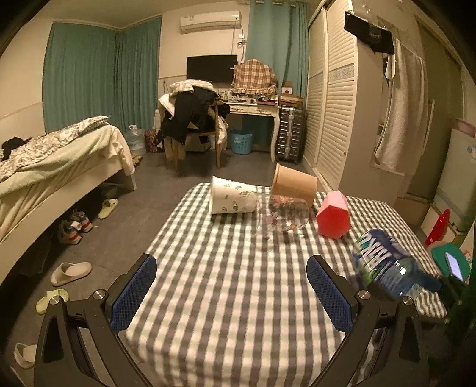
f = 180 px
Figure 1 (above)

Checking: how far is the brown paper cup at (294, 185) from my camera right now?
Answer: 12.8 inches
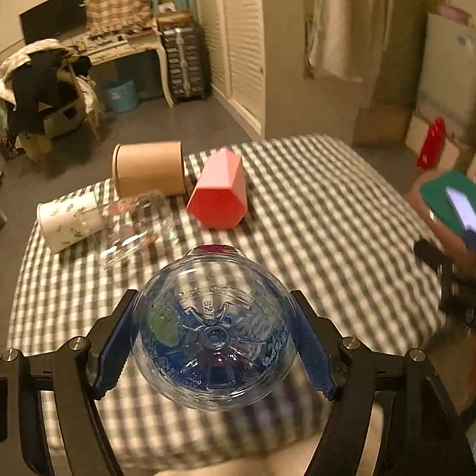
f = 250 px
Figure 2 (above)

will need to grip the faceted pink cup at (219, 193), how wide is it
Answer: 2.3 inches
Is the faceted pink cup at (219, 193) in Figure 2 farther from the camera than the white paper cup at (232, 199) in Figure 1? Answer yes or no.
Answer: no
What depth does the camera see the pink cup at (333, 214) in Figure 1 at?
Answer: 10.8 inches
